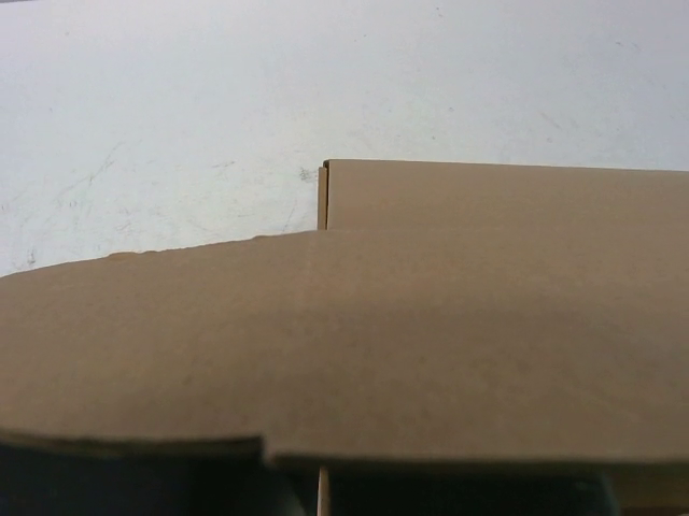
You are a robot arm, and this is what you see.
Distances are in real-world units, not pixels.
how far is it the spot at <640, 160> to the spot at <97, 66>
I'd say 462 mm.

Estimate depth: the spot at <244, 112>.
342 mm.

How long would a straight line from the spot at <41, 199> to the spot at <244, 112> be?
Around 161 mm.

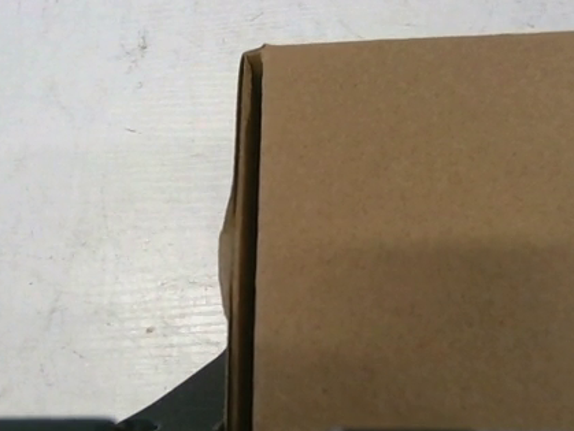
how far is it the spot at <63, 398> to the spot at <540, 303>
I'd say 232 mm.

Estimate depth: the spot at <540, 303>.
61 mm.

How long would a straight line from the spot at <147, 174> to the spot at <154, 43> be?
Around 71 mm.

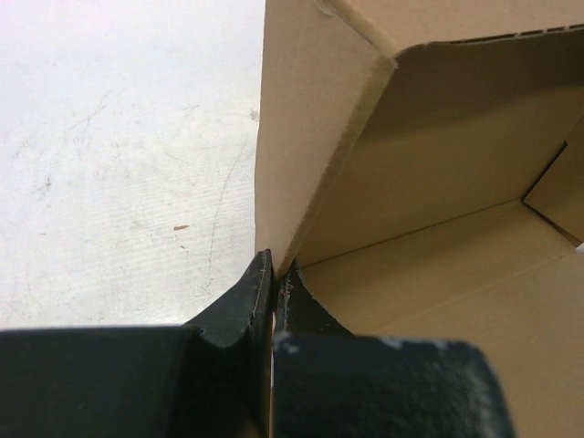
how far is it the spot at <50, 346> to the spot at <198, 197>
I'd say 282 mm.

Estimate depth: the spot at <423, 158>.
194 mm.

How long would a straight line from the spot at <208, 56> to the spot at <413, 112> be?
Around 274 mm.

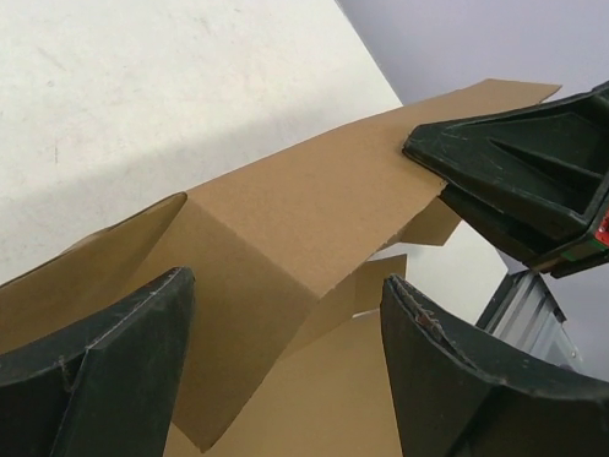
how far is it the spot at <532, 77> to the spot at <270, 147>
I'd say 354 mm.

Estimate depth: the spot at <582, 102>.
209 mm.

How long would a straight line from the spot at <124, 358> to the spot at <582, 102> be?
Around 211 mm.

